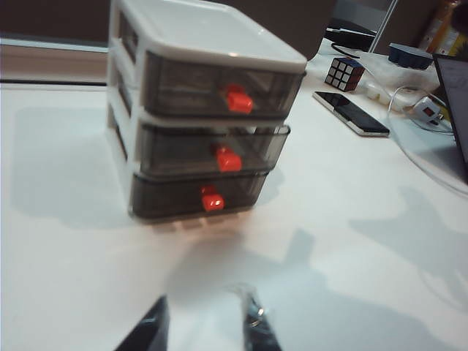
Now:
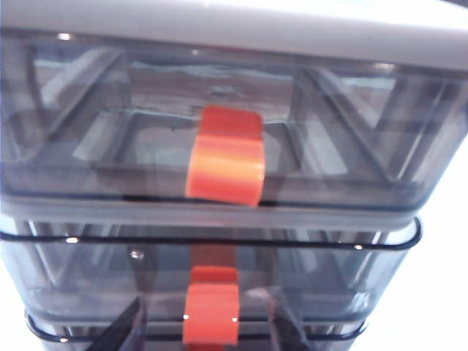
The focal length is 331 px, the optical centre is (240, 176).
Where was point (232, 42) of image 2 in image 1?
[236, 66]
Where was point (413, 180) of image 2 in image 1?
[283, 109]
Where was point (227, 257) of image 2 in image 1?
[224, 142]
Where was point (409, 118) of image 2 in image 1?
[281, 88]
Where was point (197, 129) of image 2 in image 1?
[222, 93]
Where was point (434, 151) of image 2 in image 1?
[289, 99]
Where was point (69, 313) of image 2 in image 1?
[160, 174]
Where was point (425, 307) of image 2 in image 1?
[287, 180]
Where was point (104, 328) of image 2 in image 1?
[174, 179]
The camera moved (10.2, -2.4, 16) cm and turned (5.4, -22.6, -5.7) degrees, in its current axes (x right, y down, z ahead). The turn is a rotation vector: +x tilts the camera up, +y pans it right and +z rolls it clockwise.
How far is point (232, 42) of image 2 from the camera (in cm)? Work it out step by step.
Same point in image 1: (236, 66)
Lens distortion: small
Corrected for the turn = (236, 66) rotated by (-5.4, 22.6, 5.7) degrees = (382, 99)
Disparity in x = 382 - 232 = 150 px
Pixels from centre = 382 - 240 = 142 px
Depth = (focal length * move right - pixels from centre * move ahead) / disparity = (331 * 10.2 - 142 * 16) / 150 = (3376.2 - 2272) / 150 = 1104.2 / 150 = 7.4 cm
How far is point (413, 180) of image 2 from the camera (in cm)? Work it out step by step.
Same point in image 1: (283, 109)
Lens distortion: small
Corrected for the turn = (283, 109) rotated by (-5.4, 22.6, 5.7) degrees = (435, 146)
Disparity in y = 146 - 180 = -34 px
Pixels from centre = 146 - 176 = -30 px
Depth = (focal length * move down - pixels from centre * move ahead) / disparity = (331 * (-2.4) - (-30) * 16) / (-34) = (-794.4 - (-480)) / (-34) = -314.4 / (-34) = 9.2 cm
